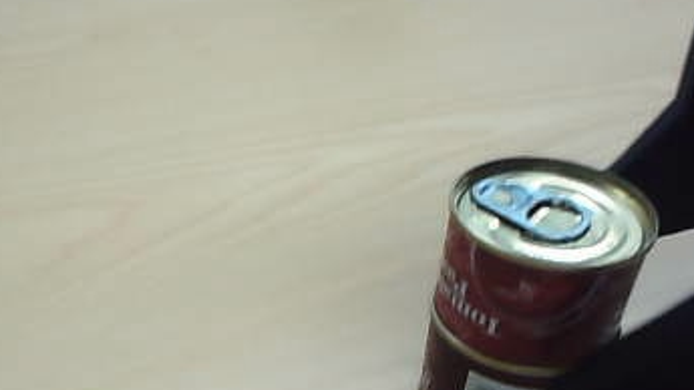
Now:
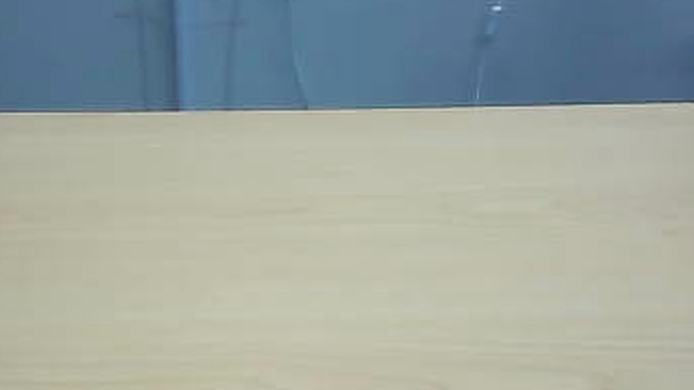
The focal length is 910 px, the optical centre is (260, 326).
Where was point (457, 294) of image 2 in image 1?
out of view
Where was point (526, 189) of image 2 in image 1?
[59, 25]
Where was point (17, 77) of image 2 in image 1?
out of view
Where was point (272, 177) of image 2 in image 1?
out of view
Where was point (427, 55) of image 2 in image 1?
out of view
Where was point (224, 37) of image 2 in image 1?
out of view
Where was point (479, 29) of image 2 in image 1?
out of view
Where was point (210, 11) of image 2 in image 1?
out of view
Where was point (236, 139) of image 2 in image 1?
out of view
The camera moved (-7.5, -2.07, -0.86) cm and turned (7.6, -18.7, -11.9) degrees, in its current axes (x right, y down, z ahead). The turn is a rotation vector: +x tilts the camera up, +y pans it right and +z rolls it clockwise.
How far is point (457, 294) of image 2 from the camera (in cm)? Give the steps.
Same point in image 1: out of view, so can't triangulate
Depth ~ 47.7 cm
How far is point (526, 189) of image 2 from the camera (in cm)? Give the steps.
Same point in image 1: (59, 25)
Lens distortion: small
Without the rotation = (59, 25) rotated by (-7.6, 18.7, 11.9) degrees = (411, 153)
Disparity in x = 411 - 526 = -115 px
Pixels from centre = 411 - 260 = 151 px
Depth = (focal length * move right - pixels from centre * move ahead) / disparity = (910 * (-7.5) - 151 * (-0.86)) / (-115) = (-6825 - (-129.86)) / (-115) = -6695.14 / (-115) = 58.2 cm
